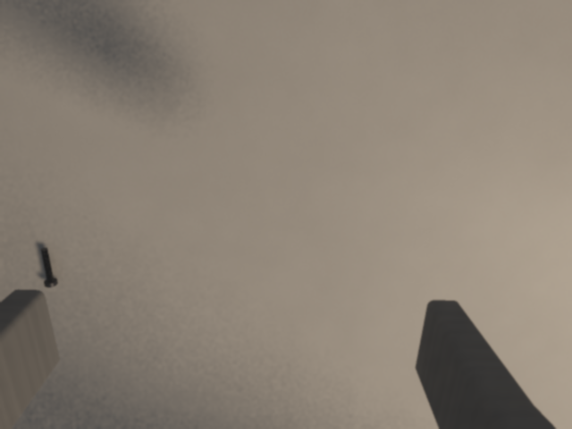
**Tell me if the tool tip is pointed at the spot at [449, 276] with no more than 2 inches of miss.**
No

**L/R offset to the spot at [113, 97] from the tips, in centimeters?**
Something like 5.7 centimeters to the left.

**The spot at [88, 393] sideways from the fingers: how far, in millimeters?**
It's 94 millimeters to the left.

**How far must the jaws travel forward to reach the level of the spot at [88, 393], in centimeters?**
Looks like 8.8 centimeters.

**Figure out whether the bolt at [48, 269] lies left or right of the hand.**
Left, I think.

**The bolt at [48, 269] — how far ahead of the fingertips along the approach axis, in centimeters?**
About 8.5 centimeters.

